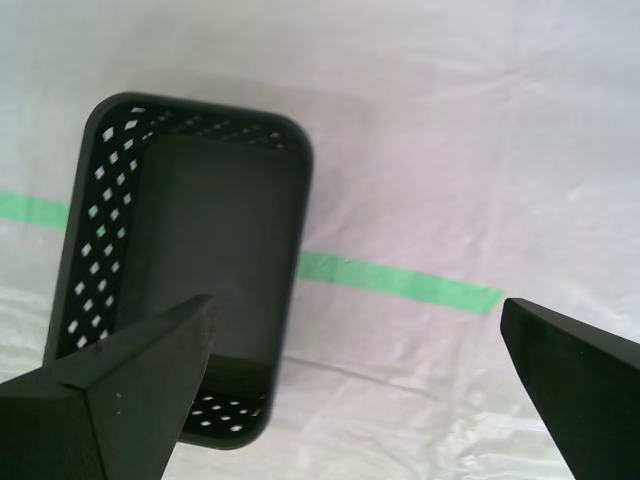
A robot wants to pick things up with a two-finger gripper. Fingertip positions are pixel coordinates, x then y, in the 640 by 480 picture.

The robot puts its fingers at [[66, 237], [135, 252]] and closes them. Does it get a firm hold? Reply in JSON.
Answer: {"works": true}

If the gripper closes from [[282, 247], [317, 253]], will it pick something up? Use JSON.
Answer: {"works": true}

